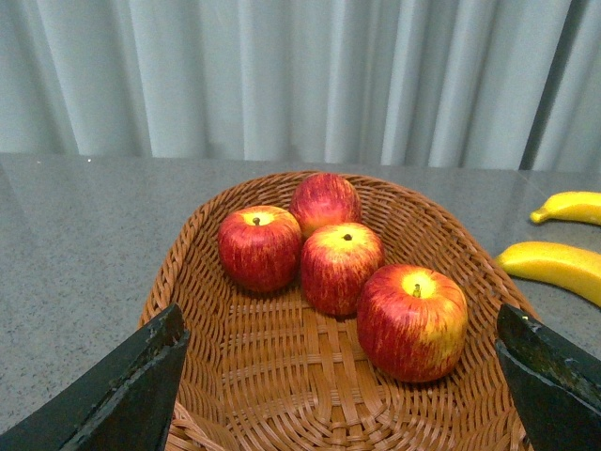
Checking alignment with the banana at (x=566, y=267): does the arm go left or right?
right
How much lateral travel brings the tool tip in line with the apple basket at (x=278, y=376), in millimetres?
left 23
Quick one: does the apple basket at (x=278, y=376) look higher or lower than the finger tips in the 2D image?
Lower.
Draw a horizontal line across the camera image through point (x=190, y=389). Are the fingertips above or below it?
Above.
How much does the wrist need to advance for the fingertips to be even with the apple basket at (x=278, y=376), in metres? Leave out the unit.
0.091
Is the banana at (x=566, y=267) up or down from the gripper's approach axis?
down
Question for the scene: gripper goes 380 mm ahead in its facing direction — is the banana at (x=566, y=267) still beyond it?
Nope.
